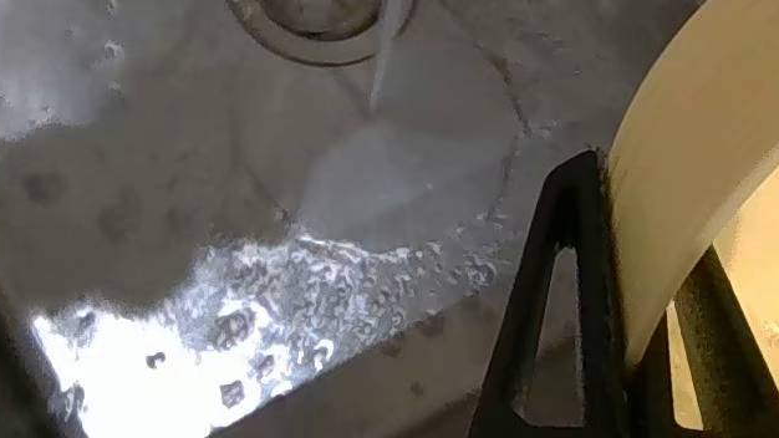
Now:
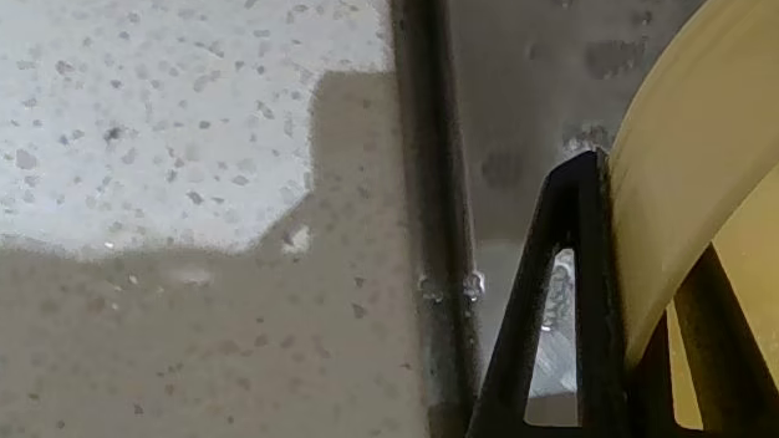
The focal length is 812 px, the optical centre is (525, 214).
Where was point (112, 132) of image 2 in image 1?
out of view
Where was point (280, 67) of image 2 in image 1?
out of view
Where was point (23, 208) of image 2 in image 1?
out of view
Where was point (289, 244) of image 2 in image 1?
out of view
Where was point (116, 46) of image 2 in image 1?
out of view
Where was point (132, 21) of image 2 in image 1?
out of view
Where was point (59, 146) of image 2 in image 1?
out of view
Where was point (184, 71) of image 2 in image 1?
out of view
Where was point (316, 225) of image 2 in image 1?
out of view
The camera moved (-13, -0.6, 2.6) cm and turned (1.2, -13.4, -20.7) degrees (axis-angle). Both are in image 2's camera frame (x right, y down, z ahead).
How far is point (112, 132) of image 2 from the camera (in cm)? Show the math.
Same point in image 1: out of view, so can't triangulate
Estimated depth ≈ 23.5 cm
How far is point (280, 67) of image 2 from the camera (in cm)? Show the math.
Same point in image 1: out of view, so can't triangulate
Estimated depth ≈ 24.1 cm
